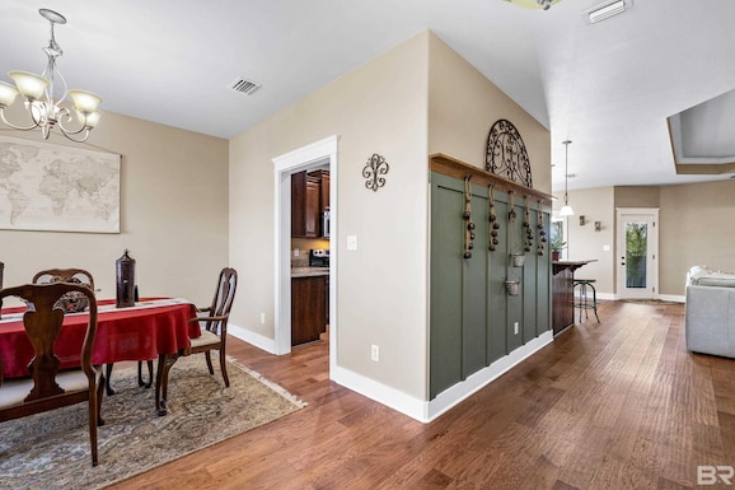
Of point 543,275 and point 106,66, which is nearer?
point 106,66

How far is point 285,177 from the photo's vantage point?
12.5 ft

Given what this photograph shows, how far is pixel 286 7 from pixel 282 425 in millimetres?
2734

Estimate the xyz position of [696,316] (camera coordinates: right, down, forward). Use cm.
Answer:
(369, 80, 365)

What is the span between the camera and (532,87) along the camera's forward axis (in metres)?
3.13

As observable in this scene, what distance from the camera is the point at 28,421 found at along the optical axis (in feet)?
7.45

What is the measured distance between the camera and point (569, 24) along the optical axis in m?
2.28

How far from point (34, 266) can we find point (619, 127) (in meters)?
6.80

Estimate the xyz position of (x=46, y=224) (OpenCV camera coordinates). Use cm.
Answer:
(-324, -20, 346)

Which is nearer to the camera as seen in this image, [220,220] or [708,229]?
[220,220]

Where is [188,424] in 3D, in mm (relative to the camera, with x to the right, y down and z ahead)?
(-1188, 1197, 2239)

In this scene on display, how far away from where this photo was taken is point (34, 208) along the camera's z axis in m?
3.41

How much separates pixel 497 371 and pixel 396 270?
4.82 ft

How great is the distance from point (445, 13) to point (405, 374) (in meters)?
2.48

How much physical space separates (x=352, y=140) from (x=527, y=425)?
2.51 metres

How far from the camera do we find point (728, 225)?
697 cm

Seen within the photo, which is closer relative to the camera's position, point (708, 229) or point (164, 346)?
point (164, 346)

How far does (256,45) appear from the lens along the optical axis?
2583mm

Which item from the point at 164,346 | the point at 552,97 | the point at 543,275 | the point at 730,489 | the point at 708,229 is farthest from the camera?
the point at 708,229

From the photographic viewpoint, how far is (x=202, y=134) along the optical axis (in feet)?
14.7

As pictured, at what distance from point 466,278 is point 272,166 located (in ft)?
8.38

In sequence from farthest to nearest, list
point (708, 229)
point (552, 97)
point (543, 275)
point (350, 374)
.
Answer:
point (708, 229)
point (543, 275)
point (552, 97)
point (350, 374)

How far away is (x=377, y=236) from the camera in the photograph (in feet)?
8.74
